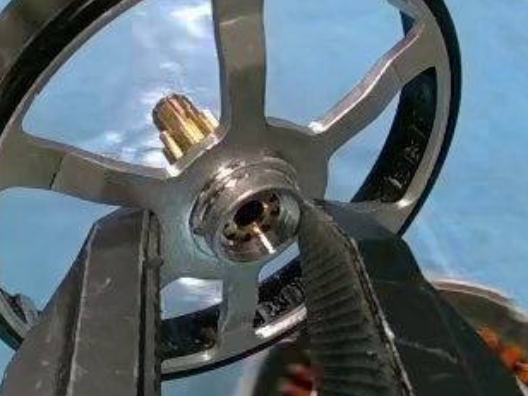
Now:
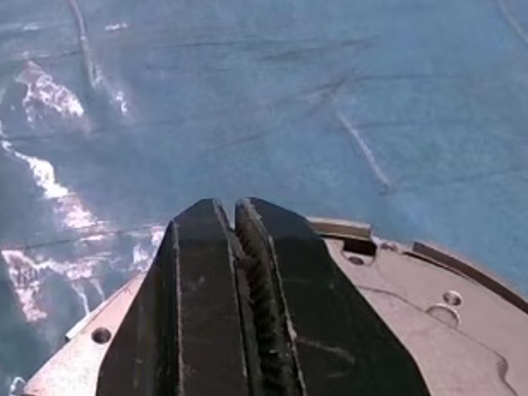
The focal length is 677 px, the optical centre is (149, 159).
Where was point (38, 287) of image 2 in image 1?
hidden
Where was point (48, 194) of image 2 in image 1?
hidden
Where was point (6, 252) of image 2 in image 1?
hidden
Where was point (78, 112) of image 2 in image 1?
hidden
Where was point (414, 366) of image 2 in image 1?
on the gripper
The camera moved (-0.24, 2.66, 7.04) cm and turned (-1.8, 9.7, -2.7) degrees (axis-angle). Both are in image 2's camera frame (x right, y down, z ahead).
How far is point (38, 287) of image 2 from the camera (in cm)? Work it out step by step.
In image 1: hidden, so can't triangulate
Depth ≈ 15.9 cm
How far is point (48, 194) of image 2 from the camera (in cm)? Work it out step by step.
In image 1: hidden, so can't triangulate
Depth ≈ 17.7 cm
